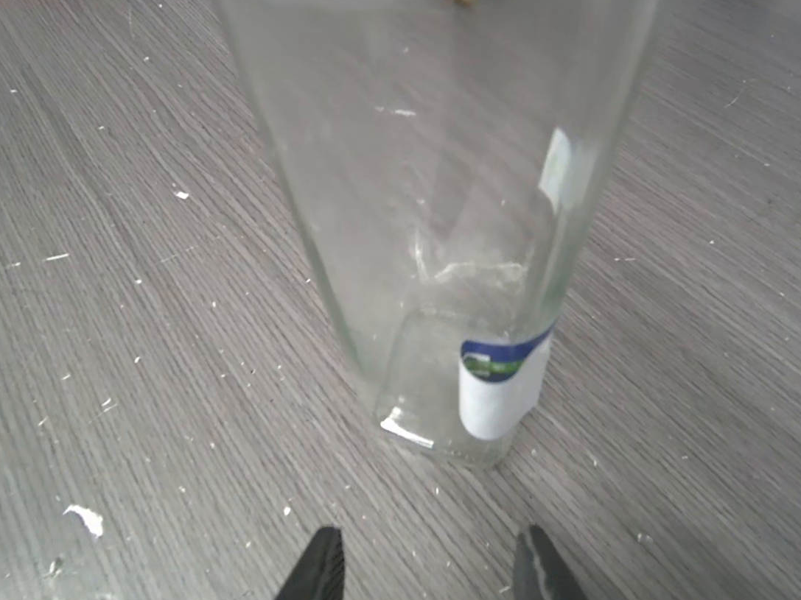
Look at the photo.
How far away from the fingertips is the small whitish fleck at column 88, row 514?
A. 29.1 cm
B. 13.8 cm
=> B
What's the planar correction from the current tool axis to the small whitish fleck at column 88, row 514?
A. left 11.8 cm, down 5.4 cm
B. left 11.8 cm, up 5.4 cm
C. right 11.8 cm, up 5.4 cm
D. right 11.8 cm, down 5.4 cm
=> A
